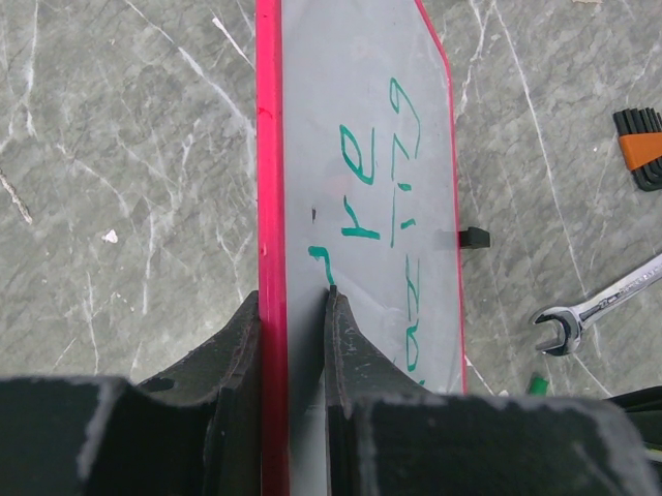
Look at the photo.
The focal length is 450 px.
### How far is the spot at pixel <278, 328> located from the shiny steel open-ended wrench at <638, 279>? (Unit: inches) Roughly is fine. Write numbers in words.
sixteen inches

### What's the distance between the spot at pixel <261, 245> and the spot at pixel <462, 300>? (Unit: inches) Roughly is fine. Write numbers in words.
twelve inches

### What's the z-distance of the spot at pixel <261, 245> from the camera? (Unit: inches) Roughly is fine. Write numbers in words.
five inches

### what is distance of the shiny steel open-ended wrench at <638, 279> to the camera
(Unit: inches) Roughly is fine. Write numbers in words.
sixteen inches

